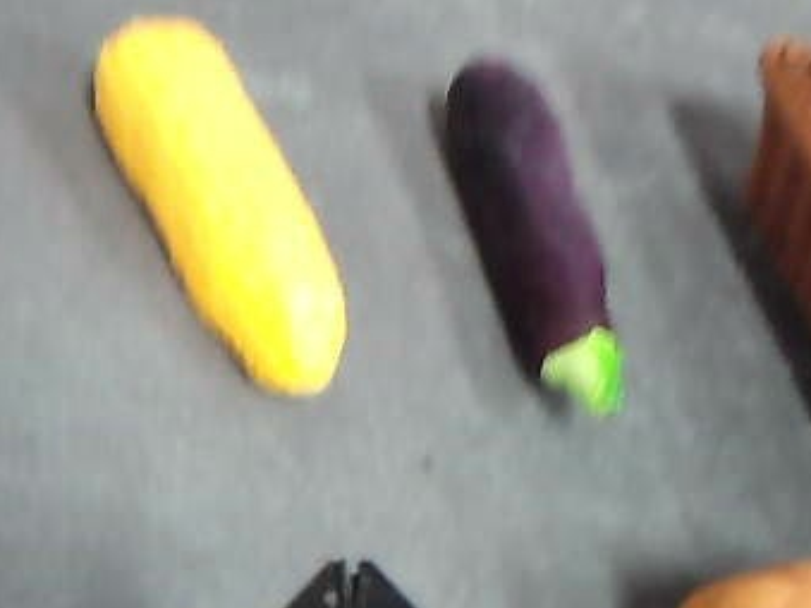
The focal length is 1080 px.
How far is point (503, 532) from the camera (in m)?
0.327
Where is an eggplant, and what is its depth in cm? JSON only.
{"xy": [525, 219], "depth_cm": 38.0}
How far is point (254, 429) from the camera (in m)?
0.309
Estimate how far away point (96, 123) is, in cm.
35.6
